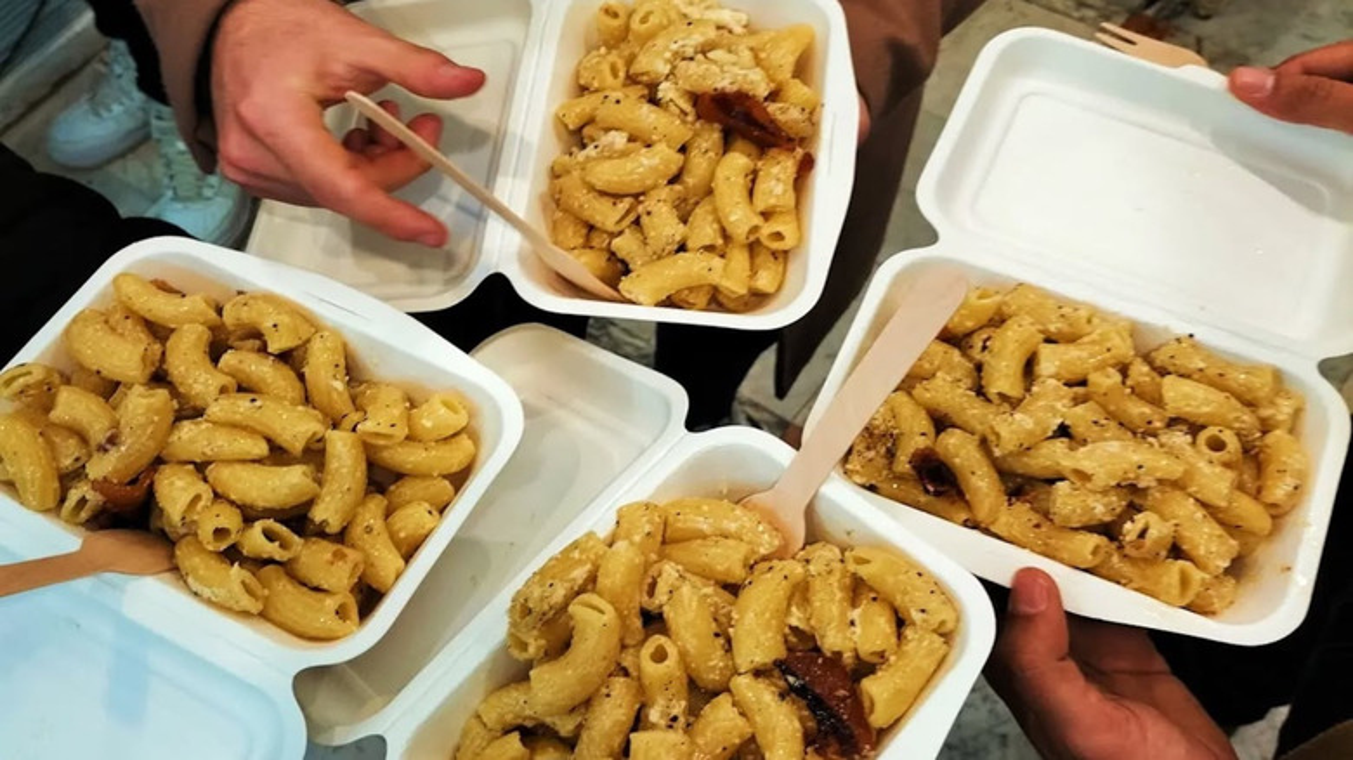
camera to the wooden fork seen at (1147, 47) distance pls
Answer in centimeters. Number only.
68.4
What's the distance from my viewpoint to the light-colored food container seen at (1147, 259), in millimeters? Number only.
655
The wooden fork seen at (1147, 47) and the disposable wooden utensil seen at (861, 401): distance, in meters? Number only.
0.212
